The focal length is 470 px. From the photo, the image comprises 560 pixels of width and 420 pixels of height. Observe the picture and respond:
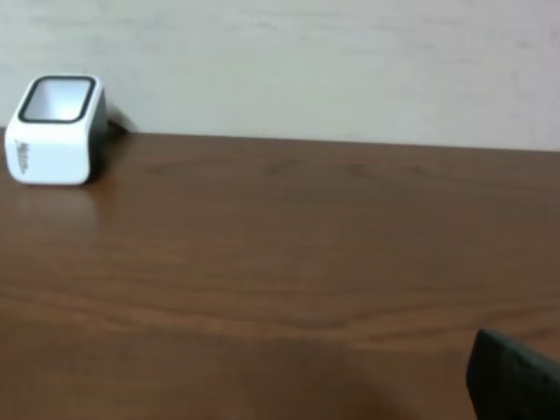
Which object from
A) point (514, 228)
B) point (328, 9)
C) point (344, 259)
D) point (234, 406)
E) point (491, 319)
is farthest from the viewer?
point (328, 9)

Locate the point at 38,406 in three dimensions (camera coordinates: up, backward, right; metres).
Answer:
(-0.115, -0.259, -0.141)

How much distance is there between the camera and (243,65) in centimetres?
55.9

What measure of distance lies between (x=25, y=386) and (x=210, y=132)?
399 millimetres

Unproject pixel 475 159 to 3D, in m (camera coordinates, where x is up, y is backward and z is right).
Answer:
(0.060, -0.583, 0.229)

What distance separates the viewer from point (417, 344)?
0.33m

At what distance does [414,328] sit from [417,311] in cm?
1.8

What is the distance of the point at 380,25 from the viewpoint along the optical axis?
0.54 meters

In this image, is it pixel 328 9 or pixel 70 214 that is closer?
pixel 70 214

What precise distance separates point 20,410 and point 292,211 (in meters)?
0.28

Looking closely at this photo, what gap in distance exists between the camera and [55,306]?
0.33 meters

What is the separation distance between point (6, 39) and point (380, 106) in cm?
46.8

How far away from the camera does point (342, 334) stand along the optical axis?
1.075ft

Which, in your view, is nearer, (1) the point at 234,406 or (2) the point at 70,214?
(1) the point at 234,406

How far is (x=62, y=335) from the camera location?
30.5 cm

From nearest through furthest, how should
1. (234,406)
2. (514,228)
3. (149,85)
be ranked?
(234,406), (514,228), (149,85)

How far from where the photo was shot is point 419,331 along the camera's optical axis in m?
0.34

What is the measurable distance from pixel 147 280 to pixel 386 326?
0.18 meters

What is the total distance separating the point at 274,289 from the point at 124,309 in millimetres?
113

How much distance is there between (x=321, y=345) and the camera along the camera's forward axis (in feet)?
1.04

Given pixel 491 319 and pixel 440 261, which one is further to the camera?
pixel 440 261

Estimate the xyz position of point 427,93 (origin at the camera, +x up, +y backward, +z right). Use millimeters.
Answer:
(139, -578, 174)

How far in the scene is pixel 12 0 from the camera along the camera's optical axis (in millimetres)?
520
